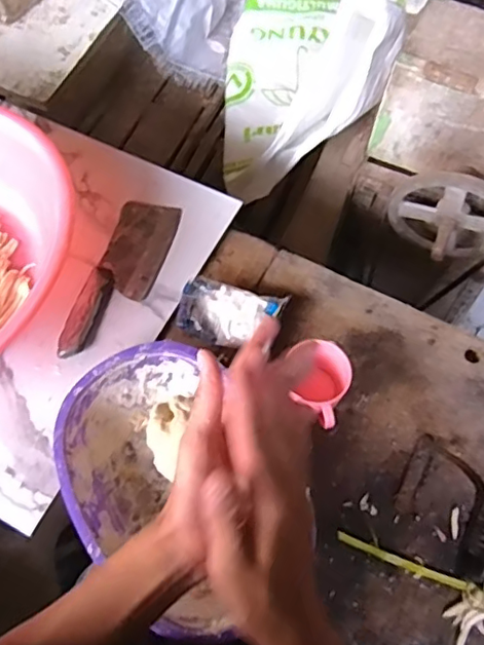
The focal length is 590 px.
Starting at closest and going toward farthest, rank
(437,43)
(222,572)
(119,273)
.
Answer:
(222,572) → (119,273) → (437,43)

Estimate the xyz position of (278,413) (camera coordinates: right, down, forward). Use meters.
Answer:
(0.025, 0.061, 0.399)

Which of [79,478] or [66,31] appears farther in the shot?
[66,31]

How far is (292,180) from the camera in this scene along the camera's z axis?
123.9 cm

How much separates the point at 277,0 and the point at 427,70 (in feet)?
1.863

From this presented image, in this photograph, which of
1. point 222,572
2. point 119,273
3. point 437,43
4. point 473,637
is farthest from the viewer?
point 437,43

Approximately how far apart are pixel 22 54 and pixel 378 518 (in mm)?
1167

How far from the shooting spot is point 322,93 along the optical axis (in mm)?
1075

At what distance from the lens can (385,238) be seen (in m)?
1.201

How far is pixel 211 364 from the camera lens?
0.378 metres

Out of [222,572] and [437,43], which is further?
[437,43]

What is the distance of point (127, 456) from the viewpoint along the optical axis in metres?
0.693

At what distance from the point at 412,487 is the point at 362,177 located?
23.85 inches

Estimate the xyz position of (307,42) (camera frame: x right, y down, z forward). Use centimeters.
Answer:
(13.7, -58.7, 123.8)

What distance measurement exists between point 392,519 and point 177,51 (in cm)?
119.4

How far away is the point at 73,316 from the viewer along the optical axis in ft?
2.417

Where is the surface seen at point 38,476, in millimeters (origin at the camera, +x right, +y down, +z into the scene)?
(-230, 173, 670)

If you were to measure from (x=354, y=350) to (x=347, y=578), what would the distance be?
26.2 cm

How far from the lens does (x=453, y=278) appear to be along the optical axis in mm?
1162

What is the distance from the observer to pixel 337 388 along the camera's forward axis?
2.178 feet

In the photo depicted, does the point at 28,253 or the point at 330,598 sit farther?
the point at 28,253

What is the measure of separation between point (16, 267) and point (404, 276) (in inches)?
30.93

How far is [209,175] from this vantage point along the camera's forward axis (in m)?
1.355
